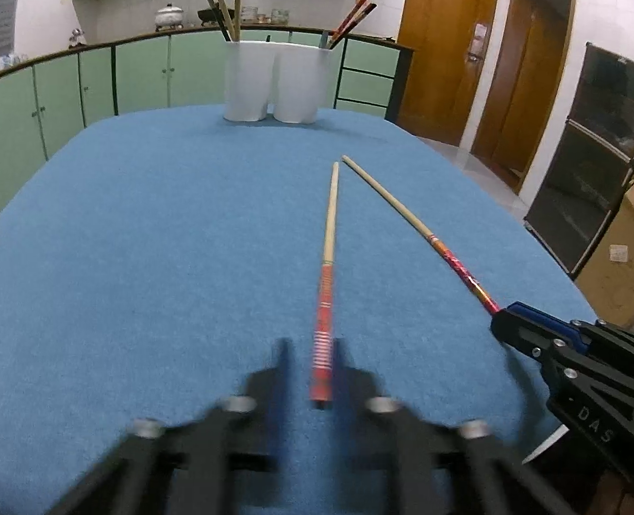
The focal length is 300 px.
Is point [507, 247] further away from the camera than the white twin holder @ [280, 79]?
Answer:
No.
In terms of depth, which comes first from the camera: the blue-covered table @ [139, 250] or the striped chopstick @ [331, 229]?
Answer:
blue-covered table
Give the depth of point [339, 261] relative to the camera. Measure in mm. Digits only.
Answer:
182
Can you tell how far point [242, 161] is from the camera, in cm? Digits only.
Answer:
27.9
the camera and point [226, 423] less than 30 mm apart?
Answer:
No.
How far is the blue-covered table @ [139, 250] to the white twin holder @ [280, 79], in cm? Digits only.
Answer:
33.3
